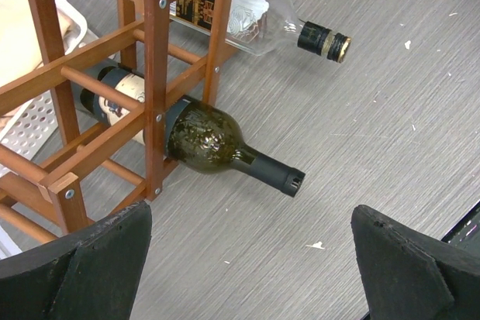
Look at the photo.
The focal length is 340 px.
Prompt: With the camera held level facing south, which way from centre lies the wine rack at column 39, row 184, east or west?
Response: east

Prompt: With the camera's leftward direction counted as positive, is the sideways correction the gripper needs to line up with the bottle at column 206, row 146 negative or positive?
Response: positive

